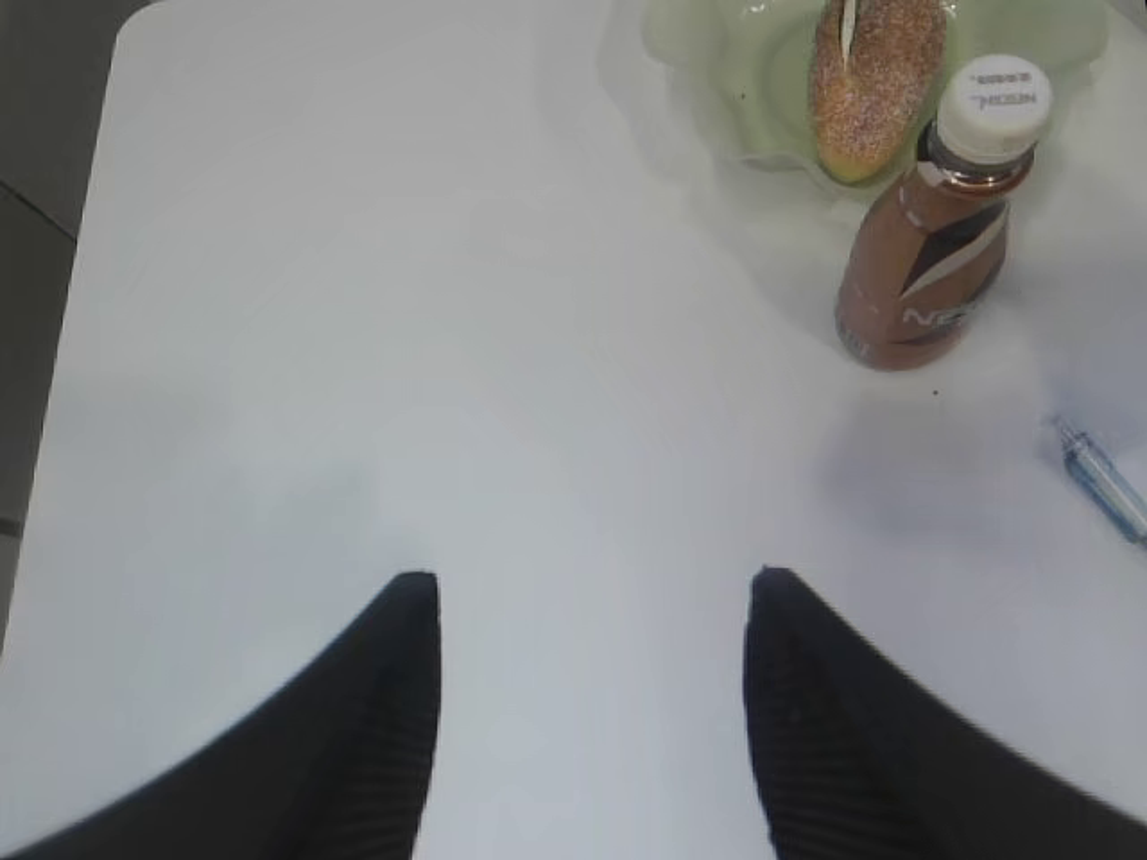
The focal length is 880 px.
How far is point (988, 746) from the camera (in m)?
0.078
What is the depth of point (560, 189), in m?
0.482
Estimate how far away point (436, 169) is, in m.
0.498
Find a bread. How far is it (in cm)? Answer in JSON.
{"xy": [866, 97], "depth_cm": 41.7}
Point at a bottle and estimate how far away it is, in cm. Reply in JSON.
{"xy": [929, 249], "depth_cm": 32.9}
